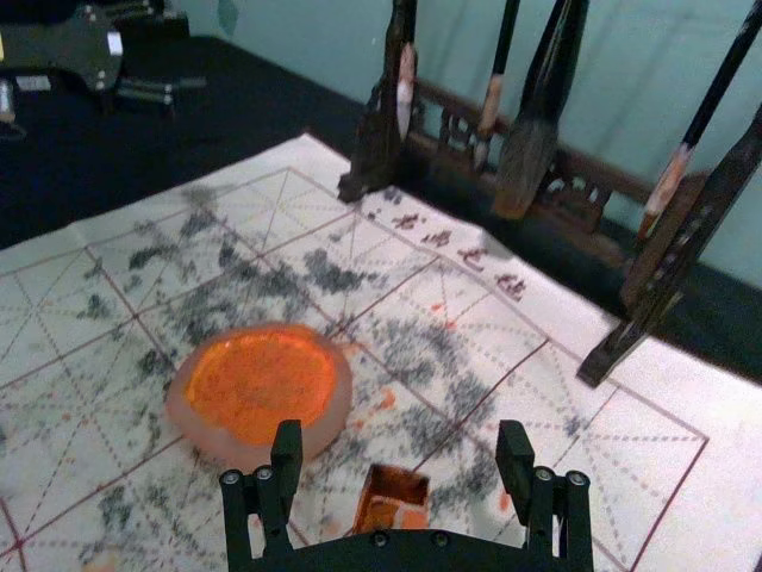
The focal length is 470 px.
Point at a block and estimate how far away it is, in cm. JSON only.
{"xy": [391, 502], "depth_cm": 20.8}
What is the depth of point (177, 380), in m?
0.261
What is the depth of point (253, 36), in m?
0.697
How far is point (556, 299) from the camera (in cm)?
33.6
